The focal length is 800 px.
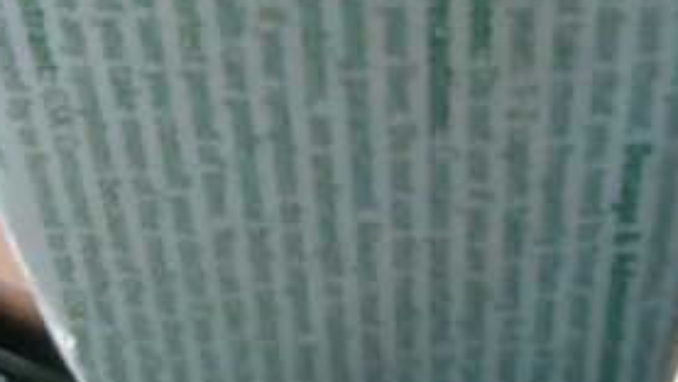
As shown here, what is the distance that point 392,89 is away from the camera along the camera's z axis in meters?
0.046

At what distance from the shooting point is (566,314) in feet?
0.190

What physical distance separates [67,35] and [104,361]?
1.05 inches

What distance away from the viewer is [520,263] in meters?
0.055

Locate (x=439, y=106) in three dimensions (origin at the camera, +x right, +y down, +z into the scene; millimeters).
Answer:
(6, -5, 47)

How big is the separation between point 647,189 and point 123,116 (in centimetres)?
3.3

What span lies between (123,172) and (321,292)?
0.63 inches

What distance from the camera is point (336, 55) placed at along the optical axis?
0.045m

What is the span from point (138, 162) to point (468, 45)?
0.84 inches

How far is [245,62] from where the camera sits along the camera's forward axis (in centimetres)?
4.5

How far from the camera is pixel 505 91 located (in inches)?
1.83

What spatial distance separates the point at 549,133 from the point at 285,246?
19 millimetres

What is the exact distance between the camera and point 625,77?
46mm

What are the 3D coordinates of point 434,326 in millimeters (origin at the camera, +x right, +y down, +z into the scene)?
(7, 10, 59)

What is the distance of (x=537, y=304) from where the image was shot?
0.057 m

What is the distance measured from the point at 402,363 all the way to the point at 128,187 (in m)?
0.024

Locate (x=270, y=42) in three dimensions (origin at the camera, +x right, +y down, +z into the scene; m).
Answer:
(-0.004, -0.008, 0.044)

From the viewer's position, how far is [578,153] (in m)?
0.049
